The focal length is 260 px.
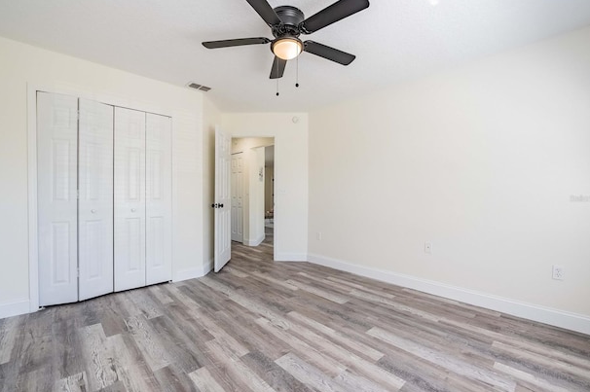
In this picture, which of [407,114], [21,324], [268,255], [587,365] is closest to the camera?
[587,365]

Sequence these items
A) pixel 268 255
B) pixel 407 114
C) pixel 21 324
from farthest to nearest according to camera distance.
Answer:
pixel 268 255 > pixel 407 114 > pixel 21 324

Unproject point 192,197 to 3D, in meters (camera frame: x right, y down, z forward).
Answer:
(-1.35, 0.03, 3.47)

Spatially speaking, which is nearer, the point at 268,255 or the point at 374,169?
the point at 374,169

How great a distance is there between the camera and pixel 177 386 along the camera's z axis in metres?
1.53

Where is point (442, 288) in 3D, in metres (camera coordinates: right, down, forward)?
(1.63, 1.02, 2.93)

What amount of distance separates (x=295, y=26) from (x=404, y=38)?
42.1 inches

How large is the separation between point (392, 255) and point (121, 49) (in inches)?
145

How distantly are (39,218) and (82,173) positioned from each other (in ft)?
1.78

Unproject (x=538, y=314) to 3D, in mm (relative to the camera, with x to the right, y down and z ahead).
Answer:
(2180, 1062, 2369)

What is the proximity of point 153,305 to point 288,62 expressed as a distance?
2.79m

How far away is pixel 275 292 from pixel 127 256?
5.66 ft

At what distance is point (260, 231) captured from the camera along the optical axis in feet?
19.6

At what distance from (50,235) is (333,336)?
2.80 metres

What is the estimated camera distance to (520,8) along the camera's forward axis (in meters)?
1.94

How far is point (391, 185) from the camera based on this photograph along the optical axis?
339 centimetres

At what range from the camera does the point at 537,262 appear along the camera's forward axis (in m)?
2.40

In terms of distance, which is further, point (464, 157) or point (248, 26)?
point (464, 157)

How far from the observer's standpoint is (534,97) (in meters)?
2.40

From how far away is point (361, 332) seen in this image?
2158mm

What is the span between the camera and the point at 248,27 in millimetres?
2145

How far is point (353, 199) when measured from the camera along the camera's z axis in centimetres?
381

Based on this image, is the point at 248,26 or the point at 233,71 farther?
the point at 233,71
